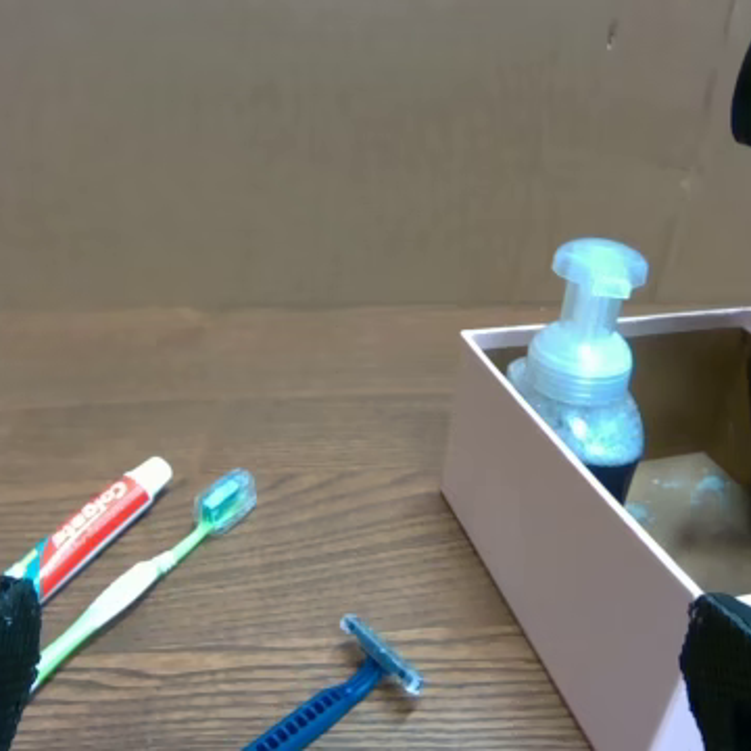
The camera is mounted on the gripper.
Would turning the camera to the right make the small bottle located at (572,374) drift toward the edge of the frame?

No

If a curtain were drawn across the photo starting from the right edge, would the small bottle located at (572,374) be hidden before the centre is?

Yes

